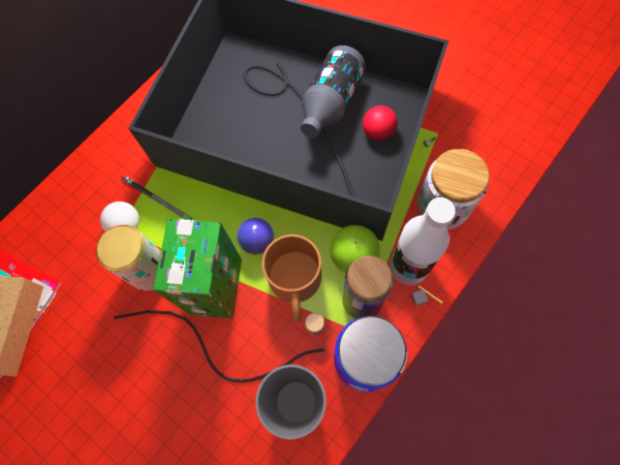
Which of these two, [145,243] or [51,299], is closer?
[145,243]

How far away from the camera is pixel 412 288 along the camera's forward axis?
756 mm

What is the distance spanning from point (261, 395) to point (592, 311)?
1228 millimetres

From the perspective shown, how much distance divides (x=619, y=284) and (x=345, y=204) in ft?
3.91

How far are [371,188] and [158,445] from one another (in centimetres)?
49.6

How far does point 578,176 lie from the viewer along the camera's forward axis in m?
1.61

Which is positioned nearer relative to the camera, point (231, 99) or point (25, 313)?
point (25, 313)

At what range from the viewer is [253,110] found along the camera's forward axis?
86.7 cm

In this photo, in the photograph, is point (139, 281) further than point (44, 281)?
No

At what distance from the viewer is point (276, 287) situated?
0.68 metres

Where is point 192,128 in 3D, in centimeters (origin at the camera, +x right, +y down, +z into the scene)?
(-20.3, -17.9, 85.9)

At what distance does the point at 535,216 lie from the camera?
156.7 cm

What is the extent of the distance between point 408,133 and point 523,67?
24.9cm

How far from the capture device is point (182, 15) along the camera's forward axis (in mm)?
1084

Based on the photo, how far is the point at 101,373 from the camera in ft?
2.39

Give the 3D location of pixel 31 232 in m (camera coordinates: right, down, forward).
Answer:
(-0.452, -0.001, 0.808)

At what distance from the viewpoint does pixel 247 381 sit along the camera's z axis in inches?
28.16
